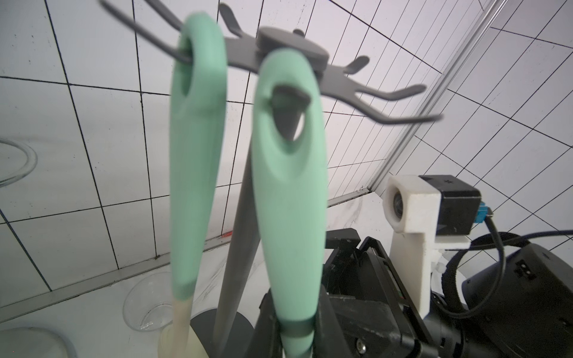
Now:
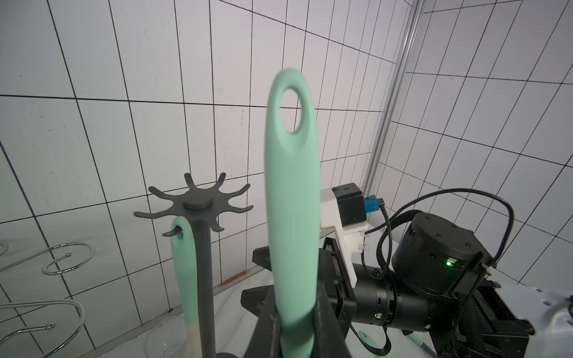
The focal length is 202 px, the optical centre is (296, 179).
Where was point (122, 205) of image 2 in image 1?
[96, 98]
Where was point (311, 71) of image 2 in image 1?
out of view
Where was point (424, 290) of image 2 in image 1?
moved
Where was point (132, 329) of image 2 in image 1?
[104, 274]
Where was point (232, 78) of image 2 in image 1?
out of view
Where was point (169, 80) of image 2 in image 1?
out of view
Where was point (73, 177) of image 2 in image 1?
out of view
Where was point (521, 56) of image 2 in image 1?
out of view
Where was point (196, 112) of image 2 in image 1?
out of view
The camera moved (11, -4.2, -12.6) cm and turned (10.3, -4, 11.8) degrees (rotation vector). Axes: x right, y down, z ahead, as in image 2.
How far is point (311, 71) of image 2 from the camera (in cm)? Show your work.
Same point in image 1: out of view, so can't triangulate
Depth by eye ≈ 51.1 cm
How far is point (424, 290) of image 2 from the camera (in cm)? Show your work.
Same point in image 1: it moved, so can't triangulate
Depth by eye ≈ 19.8 cm
